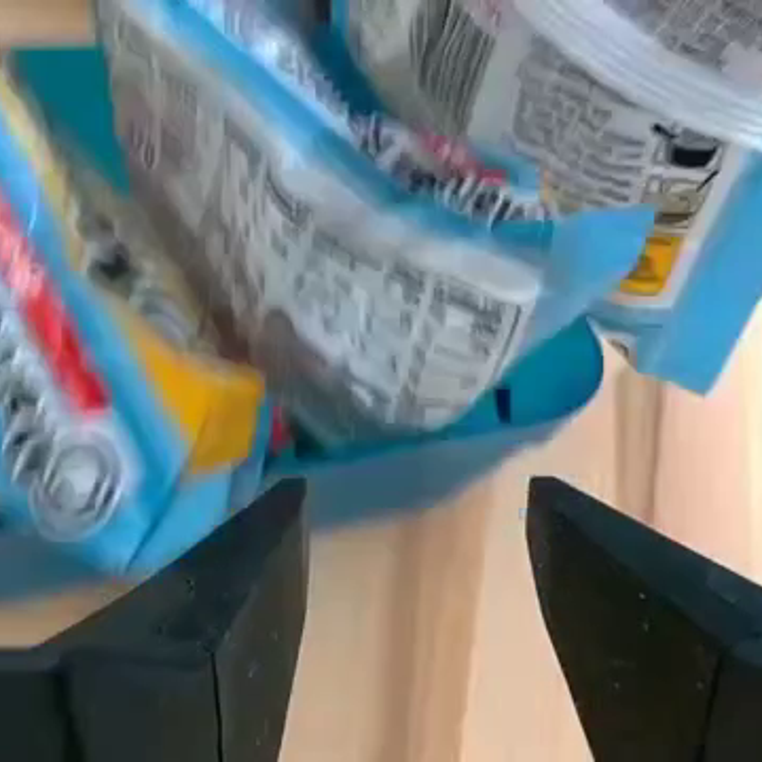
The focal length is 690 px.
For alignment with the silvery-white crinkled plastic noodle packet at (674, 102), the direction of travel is right.
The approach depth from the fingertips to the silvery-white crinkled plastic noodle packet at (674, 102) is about 2.3 cm.
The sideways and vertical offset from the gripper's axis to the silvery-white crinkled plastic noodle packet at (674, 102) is 4.0 cm right and 6.0 cm up.
